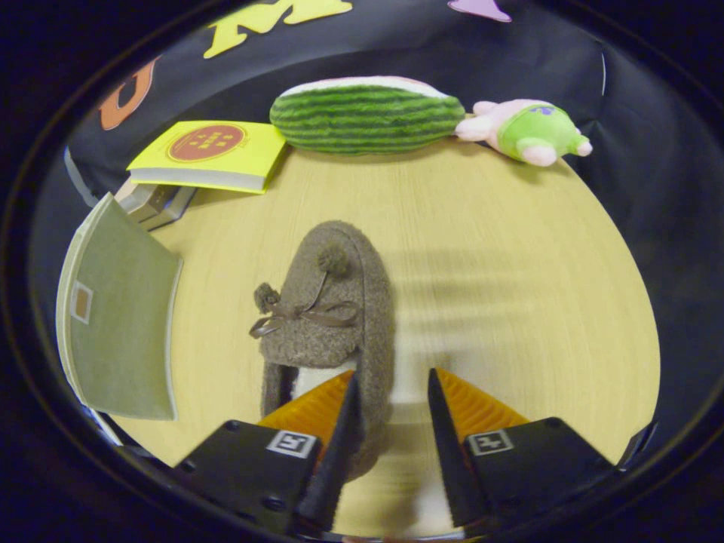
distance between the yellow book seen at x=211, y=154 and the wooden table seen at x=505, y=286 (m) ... 0.44
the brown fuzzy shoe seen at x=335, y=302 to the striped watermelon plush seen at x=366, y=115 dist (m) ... 0.25
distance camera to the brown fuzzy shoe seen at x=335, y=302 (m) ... 0.16
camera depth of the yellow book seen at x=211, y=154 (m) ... 0.28
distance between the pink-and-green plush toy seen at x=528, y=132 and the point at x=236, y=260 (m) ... 0.40
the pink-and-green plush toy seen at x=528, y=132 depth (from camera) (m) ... 0.19
